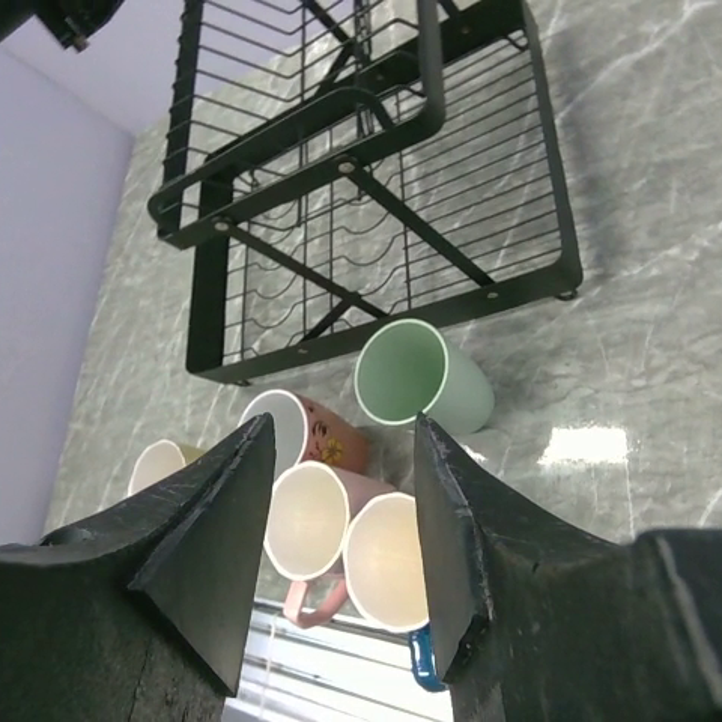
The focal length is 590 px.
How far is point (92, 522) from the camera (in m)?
0.083
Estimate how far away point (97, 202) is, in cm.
98.1
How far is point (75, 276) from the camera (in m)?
0.938
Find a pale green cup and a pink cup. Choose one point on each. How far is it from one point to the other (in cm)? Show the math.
Pale green cup: at (412, 372), depth ≈ 46.8 cm
Pink cup: at (315, 503), depth ≈ 45.3 cm
Gap across the image ≈ 12.5 cm
Depth gap = 46.8 - 45.3 = 1.5 cm
Straight-line distance = sqrt(gap across the image^2 + depth gap^2) = sqrt(12.5^2 + 1.5^2) = 12.6 cm
